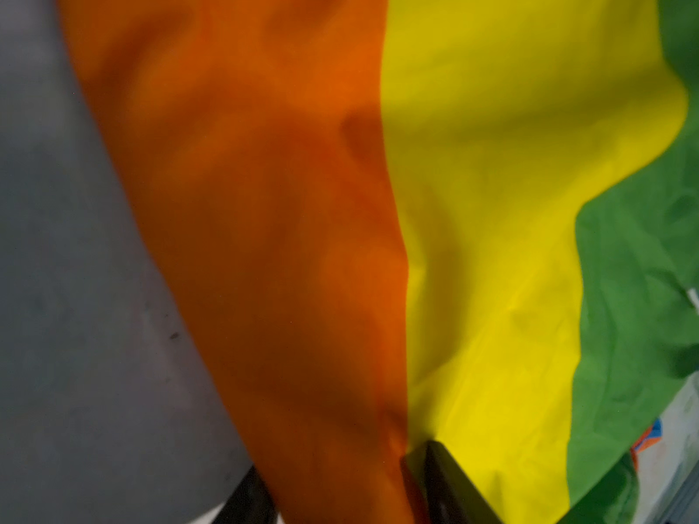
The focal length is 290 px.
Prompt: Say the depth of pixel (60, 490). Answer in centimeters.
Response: Pixel (60, 490) sits about 6.8cm away.

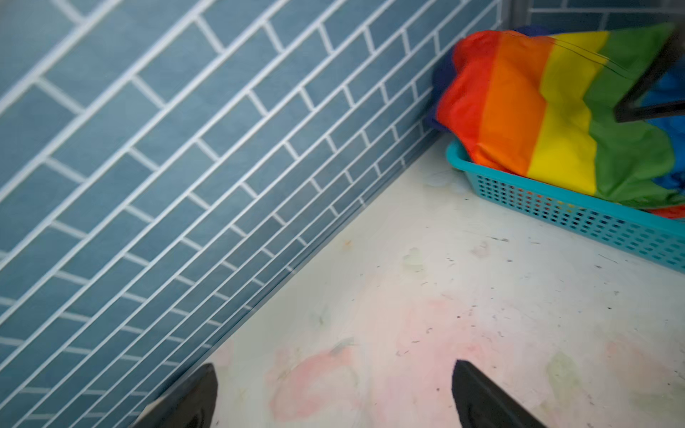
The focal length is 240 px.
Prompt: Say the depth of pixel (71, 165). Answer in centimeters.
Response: Pixel (71, 165) sits about 26.6cm away.

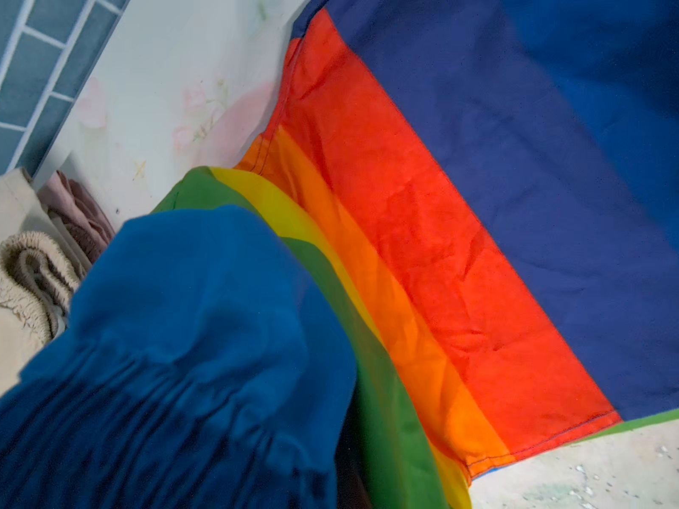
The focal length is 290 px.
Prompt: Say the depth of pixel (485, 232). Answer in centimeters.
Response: Pixel (485, 232) sits about 20.8cm away.

